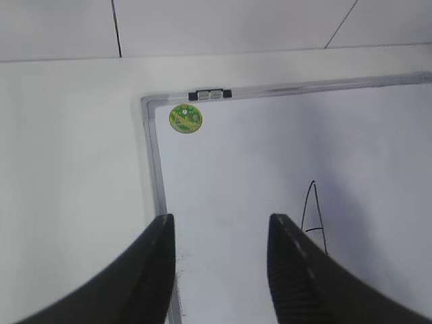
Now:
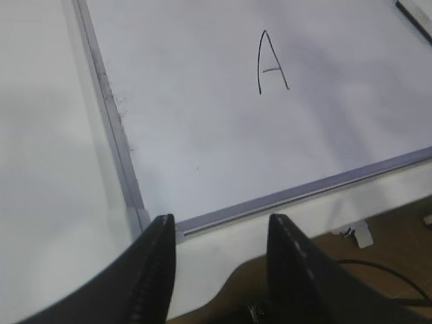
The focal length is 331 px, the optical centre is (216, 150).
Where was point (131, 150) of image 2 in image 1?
[184, 313]
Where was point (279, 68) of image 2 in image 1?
[321, 227]
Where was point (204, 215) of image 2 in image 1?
out of view
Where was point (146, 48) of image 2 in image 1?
[205, 199]
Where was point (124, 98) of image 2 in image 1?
[182, 255]
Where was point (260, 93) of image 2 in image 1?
hidden
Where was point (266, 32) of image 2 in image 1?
[314, 182]
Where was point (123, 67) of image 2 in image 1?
[184, 220]
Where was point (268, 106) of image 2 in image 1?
hidden
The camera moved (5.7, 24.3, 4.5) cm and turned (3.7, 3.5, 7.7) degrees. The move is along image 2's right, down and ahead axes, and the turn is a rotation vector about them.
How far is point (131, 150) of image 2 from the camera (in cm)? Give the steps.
In image 1: (184, 313)
Lens distortion: small
Corrected for the turn = (184, 313) rotated by (-3.7, -3.5, -7.7) degrees = (187, 346)
Shift in y = 346 - 150 = 196 px
Pixels from centre = 346 - 150 = 196 px
Depth = (focal length * move down - pixels from centre * move ahead) / shift = (331 * 24.3 - 196 * 4.5) / 196 = (8043.3 - 882) / 196 = 7161.3 / 196 = 36.5 cm
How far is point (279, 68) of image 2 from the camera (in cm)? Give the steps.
In image 1: (321, 227)
Lens distortion: small
Corrected for the turn = (321, 227) rotated by (-3.7, -3.5, -7.7) degrees = (311, 235)
Shift in y = 235 - 68 = 167 px
Pixels from centre = 235 - 150 = 85 px
Depth = (focal length * move down - pixels from centre * move ahead) / shift = (331 * 24.3 - 85 * 4.5) / 167 = (8043.3 - 382.5) / 167 = 7660.8 / 167 = 45.9 cm
